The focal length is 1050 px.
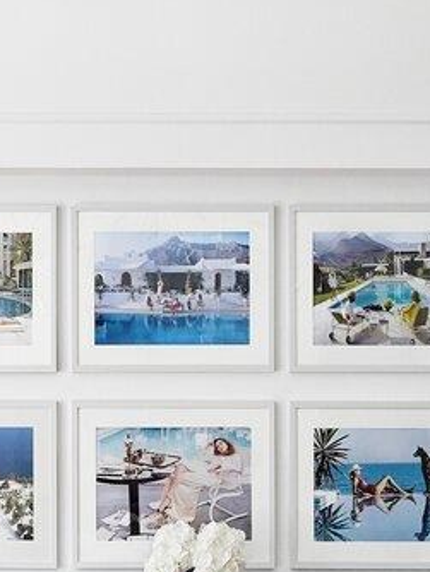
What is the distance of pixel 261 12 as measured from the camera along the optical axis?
3233 millimetres

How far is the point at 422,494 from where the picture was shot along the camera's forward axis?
325cm

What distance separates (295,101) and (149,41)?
0.47 metres

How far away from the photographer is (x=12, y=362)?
3.23 meters

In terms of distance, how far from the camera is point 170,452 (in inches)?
128

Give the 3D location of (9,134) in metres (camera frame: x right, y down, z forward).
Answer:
(-0.62, -0.45, 3.17)

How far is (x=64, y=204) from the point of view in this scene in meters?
3.31

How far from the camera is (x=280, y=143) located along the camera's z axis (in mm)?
3200

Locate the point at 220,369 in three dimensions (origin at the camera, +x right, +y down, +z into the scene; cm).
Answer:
(2, 26, 325)

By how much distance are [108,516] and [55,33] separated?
1.48 m

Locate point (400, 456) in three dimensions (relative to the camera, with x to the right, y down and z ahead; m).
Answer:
(0.58, 0.53, 3.26)

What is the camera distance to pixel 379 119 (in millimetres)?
3213

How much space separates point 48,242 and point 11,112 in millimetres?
405

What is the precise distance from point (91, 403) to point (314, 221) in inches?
35.2

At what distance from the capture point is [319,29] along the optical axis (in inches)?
128

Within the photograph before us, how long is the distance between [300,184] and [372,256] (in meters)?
0.32

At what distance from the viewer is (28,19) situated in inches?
126

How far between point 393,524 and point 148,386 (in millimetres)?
879
